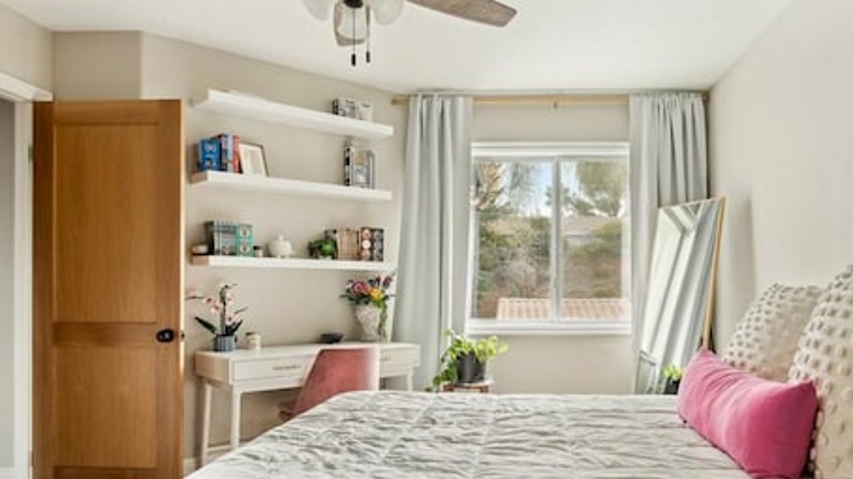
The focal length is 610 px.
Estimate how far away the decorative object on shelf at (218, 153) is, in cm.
352.0
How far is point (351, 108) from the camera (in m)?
4.12
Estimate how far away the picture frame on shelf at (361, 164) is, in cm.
419.9
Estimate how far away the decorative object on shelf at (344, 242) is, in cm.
415.6
